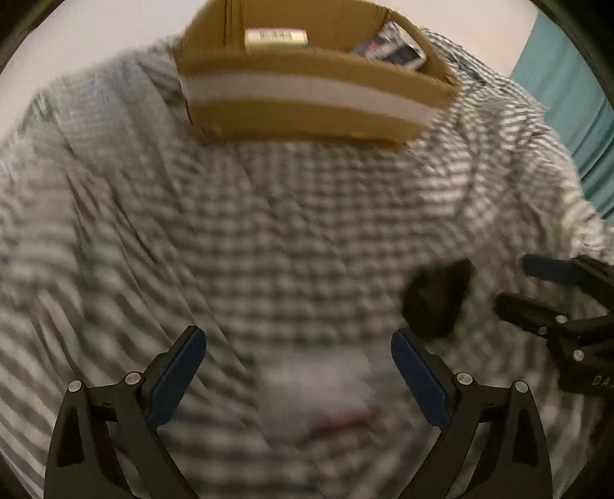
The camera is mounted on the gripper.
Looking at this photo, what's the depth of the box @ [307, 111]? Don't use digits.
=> Twenty centimetres
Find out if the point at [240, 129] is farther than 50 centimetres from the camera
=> No
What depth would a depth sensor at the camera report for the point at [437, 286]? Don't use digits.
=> Twenty-one centimetres
